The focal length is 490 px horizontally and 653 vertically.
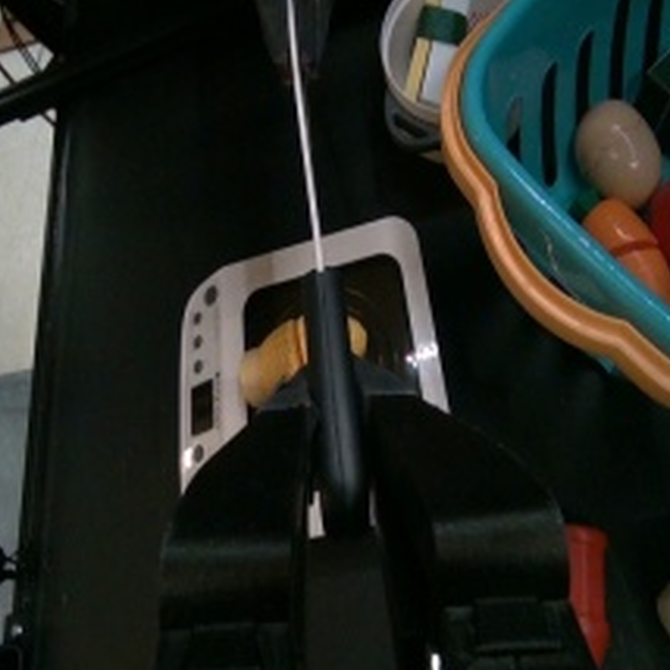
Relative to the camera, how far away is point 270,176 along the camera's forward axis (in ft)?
1.465

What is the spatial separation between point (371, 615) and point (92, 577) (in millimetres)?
207

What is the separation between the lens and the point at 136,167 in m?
0.488

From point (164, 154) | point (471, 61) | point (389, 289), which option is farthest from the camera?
point (164, 154)

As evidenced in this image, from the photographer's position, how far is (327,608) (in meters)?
0.322

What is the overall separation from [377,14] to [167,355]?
0.322m

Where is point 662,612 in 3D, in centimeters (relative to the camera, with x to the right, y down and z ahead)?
(18.1, 11.5, 28.2)

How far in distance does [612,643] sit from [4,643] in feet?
1.327

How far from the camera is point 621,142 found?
0.330 meters

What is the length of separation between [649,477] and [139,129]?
1.643 ft

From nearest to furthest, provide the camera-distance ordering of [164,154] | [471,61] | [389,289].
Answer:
1. [471,61]
2. [389,289]
3. [164,154]

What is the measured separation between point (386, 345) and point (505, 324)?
0.090m

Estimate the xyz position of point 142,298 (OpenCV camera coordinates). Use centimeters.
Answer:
(-17.2, -2.4, 43.1)

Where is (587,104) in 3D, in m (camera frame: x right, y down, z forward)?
(0.177, -0.121, 0.349)

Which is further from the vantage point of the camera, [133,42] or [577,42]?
[133,42]

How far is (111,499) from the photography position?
0.375 metres

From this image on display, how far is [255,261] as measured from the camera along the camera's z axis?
0.387 meters

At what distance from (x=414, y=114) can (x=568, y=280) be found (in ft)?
0.596

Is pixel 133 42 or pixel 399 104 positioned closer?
pixel 399 104

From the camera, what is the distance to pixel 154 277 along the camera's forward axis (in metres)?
0.437

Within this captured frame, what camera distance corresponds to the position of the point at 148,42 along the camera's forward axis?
52.6 centimetres

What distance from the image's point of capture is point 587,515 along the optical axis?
1.026 feet

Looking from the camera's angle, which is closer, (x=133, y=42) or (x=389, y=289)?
(x=389, y=289)
